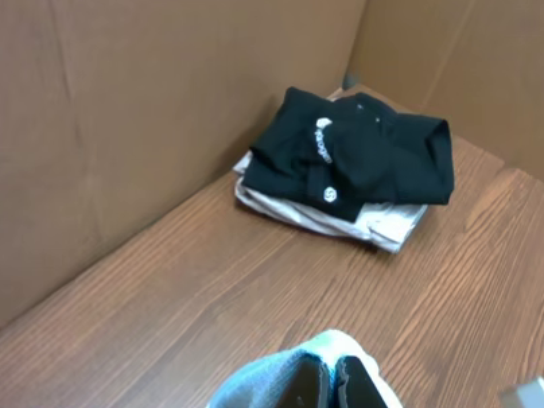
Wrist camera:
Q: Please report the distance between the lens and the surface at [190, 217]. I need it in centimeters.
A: 68.2
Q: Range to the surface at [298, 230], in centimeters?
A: 68.5
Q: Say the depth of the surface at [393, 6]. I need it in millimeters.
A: 855
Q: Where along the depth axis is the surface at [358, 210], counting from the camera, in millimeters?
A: 628
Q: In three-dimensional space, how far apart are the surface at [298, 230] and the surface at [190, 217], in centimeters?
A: 16.3
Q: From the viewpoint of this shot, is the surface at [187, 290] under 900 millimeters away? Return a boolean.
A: True
